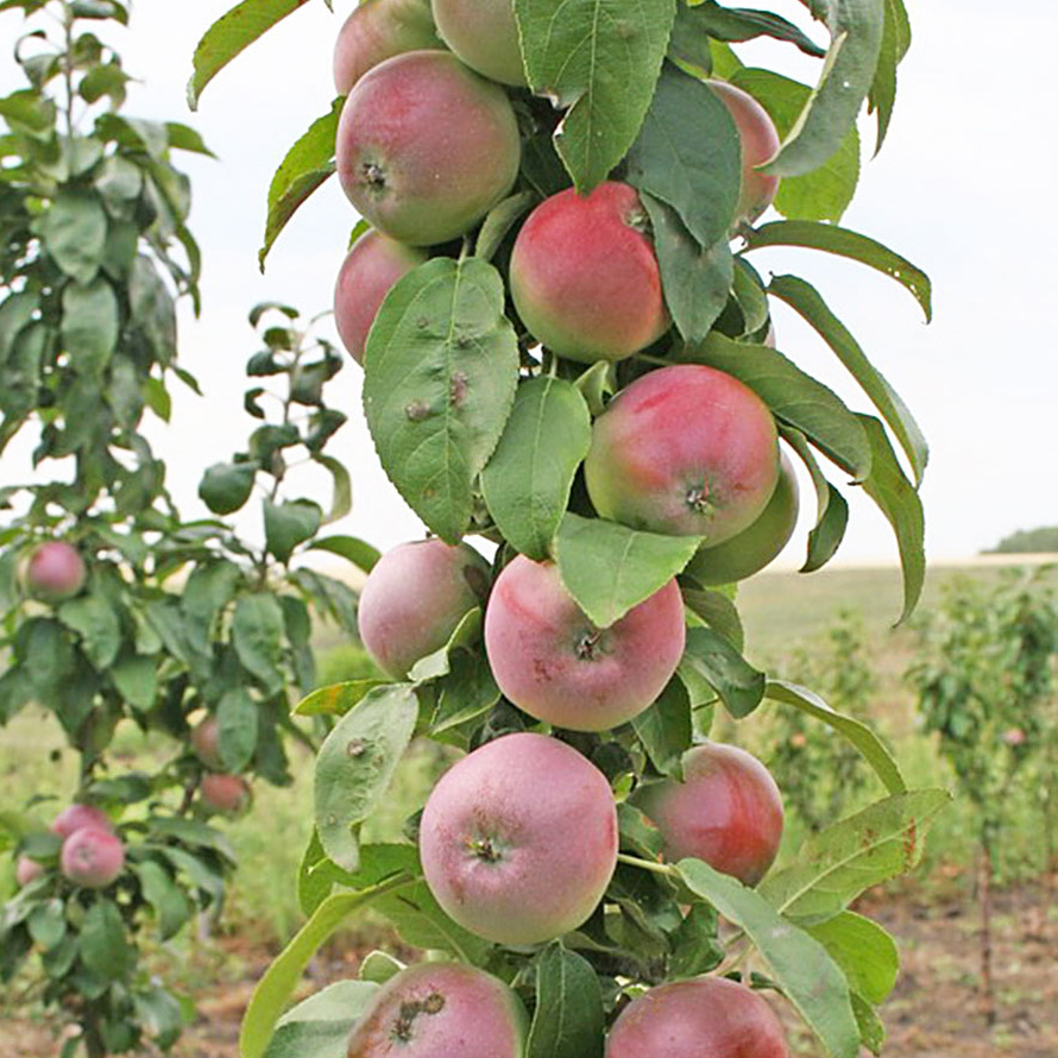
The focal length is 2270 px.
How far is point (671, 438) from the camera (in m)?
0.784
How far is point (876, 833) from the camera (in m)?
0.842
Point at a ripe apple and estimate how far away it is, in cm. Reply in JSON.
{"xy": [521, 838], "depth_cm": 76.4}
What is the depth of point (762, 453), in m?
0.801
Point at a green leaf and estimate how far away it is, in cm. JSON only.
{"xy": [440, 385], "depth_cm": 80.1}
